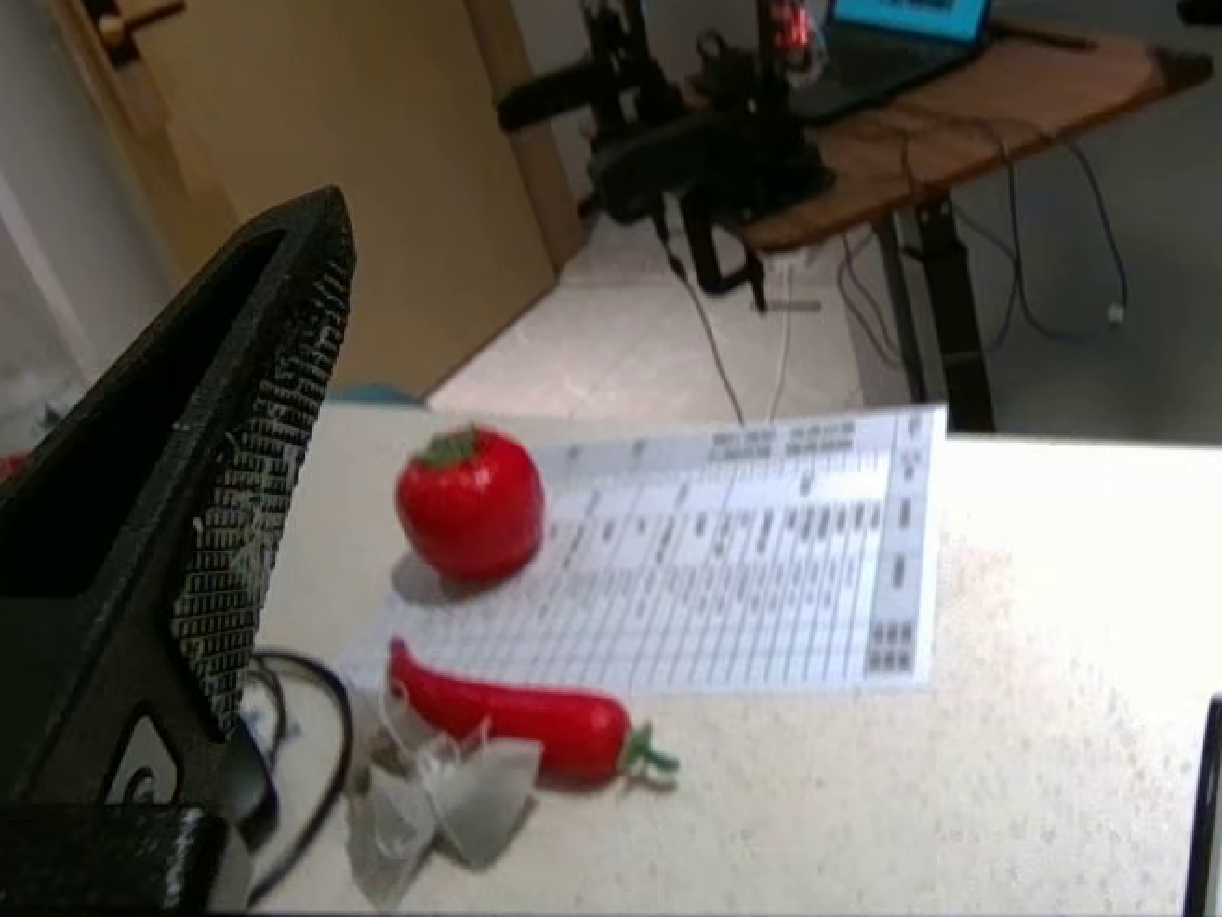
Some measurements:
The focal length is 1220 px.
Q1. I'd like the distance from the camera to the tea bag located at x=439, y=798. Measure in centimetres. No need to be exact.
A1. 47

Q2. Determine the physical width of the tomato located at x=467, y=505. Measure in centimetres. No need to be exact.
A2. 7

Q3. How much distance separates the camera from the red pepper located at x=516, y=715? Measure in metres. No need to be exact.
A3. 0.49

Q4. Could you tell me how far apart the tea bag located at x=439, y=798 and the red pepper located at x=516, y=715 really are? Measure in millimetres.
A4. 43

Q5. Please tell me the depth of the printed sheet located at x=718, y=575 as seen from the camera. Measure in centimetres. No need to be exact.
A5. 58

